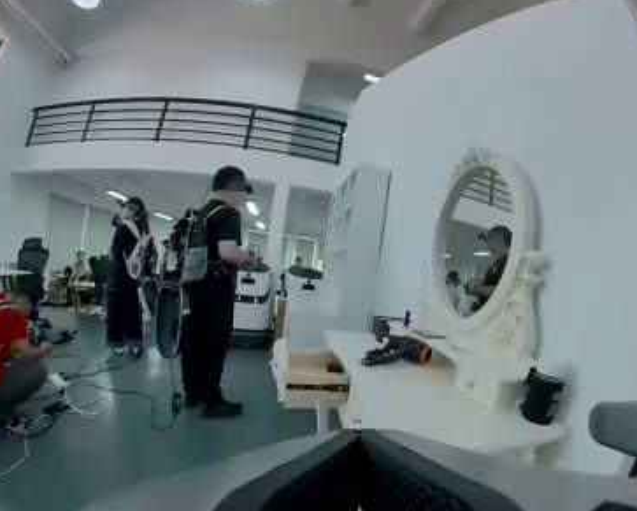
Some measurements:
**The hair dryer near (399, 353) is how far from the camera, in cm? Roughly is fine. Don't use digits.**
Eighty-four centimetres

**Pixel (581, 357) is how far from the camera, in cm? Roughly is fine. Don't use digits.**
Forty-two centimetres

**Pixel (362, 390) is how far from the camera, in cm? Roughly is fine. Don't use digits.**
Sixty-two centimetres

